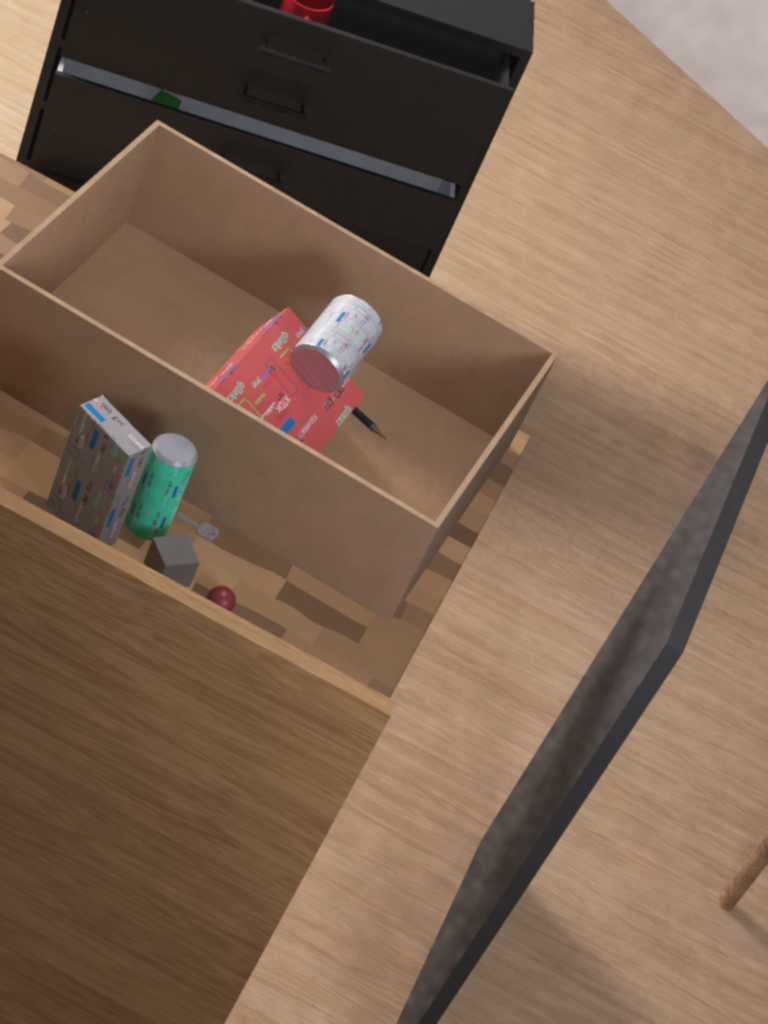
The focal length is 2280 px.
**Question:** width of the can at 336,343, in m? Reply in plain English.
**Answer:** Roughly 0.07 m.

**Question:** What is the Euclidean distance between the can at 336,343 and the box at 98,471, in m? Reply in plain English.
**Answer:** Best guess: 0.37 m.

**Question:** Report the depth value at the cube at 173,558. Give it in m. Reply in plain English.
**Answer:** Somewhere near 2.60 m.

